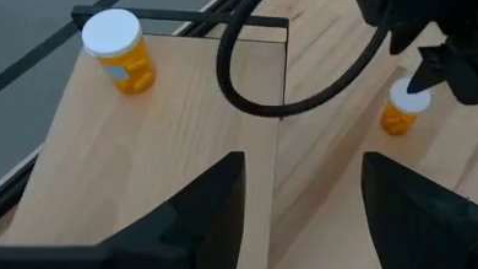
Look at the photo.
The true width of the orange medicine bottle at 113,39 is 3.6 cm.
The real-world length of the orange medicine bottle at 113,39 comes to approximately 7.2 cm.
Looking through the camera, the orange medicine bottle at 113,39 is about 30.4 cm away.
